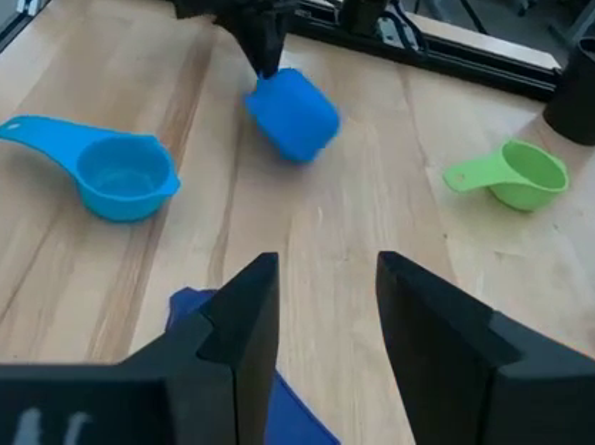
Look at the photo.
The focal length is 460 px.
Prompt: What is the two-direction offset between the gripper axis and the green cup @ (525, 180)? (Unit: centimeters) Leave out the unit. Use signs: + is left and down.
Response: -21.5, 8.3

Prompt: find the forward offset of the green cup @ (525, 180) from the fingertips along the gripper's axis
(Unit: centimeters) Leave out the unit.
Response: 30.6

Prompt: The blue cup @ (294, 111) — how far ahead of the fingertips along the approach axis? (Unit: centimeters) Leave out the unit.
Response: 28.4

